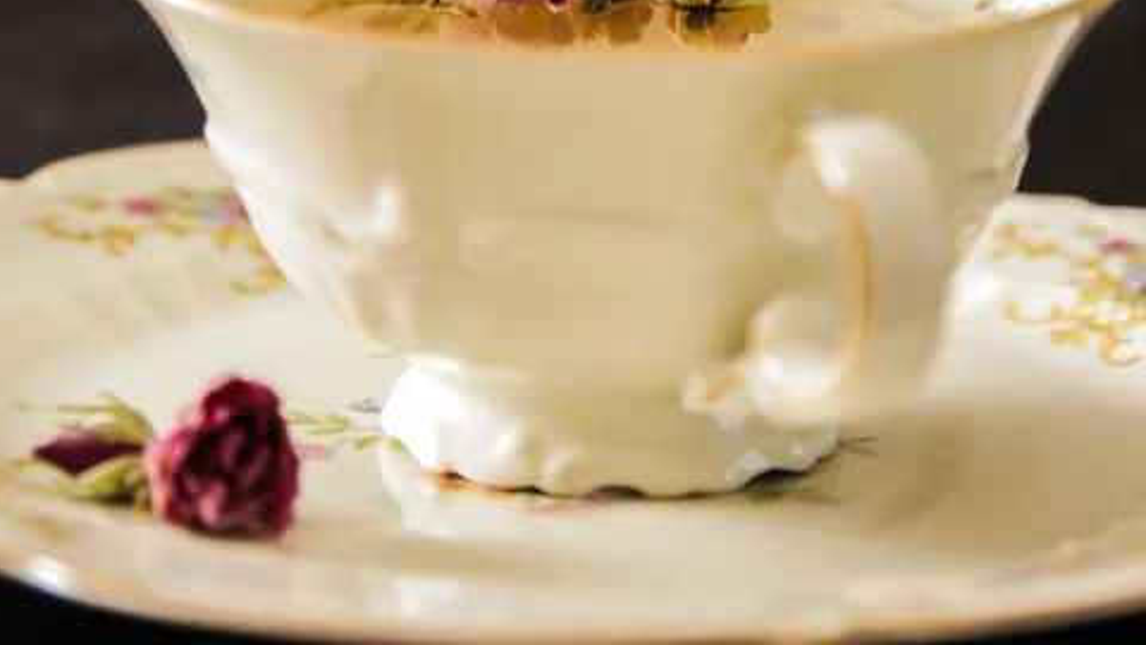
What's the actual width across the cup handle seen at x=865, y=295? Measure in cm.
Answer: 1.7
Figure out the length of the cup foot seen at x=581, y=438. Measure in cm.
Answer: 4.6
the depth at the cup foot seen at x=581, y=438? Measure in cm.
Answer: 32.5
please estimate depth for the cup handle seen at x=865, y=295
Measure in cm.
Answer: 28.2
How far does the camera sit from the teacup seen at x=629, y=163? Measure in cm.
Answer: 29.4
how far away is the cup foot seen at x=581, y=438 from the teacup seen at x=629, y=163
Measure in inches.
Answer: 1.6
